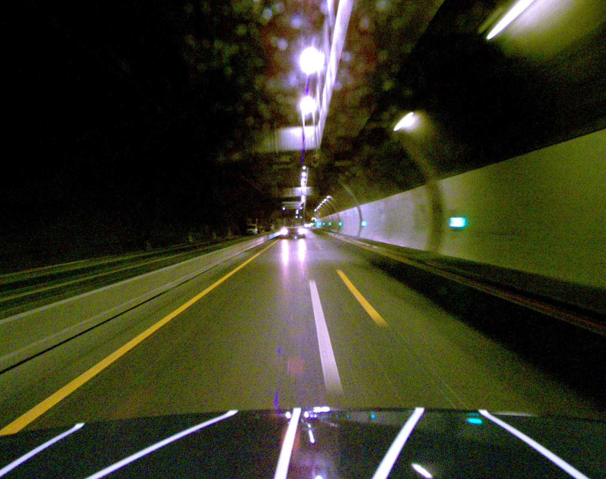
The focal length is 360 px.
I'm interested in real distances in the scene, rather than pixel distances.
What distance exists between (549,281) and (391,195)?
1464cm

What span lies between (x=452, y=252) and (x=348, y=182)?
65.0 ft

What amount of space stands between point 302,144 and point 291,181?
130 feet

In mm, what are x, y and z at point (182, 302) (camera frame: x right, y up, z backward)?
(-2686, -1397, -8091)

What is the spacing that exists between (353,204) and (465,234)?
25821 millimetres

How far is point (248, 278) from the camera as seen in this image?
11268 millimetres

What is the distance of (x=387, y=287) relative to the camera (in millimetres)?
8947

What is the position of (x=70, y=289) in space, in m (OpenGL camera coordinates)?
(-6.60, -1.42, -10.24)

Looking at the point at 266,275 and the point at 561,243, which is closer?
the point at 561,243

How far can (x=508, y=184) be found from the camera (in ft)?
33.2

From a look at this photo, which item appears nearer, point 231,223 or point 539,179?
point 539,179

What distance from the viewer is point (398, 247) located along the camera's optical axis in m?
20.1

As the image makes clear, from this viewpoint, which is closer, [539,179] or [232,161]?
[539,179]

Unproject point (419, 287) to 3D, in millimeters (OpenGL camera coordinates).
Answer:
(2835, -1152, -8901)

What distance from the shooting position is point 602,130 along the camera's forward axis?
6.67 m

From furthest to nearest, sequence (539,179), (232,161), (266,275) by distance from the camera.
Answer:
(232,161) > (266,275) > (539,179)

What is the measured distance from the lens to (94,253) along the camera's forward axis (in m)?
18.8

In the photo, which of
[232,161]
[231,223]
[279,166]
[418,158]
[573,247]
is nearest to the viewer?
[573,247]

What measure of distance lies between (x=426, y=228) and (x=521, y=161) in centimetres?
785

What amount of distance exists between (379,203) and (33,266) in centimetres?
2073

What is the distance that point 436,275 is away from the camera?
415 inches

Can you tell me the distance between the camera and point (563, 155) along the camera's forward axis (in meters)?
7.83

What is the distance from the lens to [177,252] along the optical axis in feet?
76.8
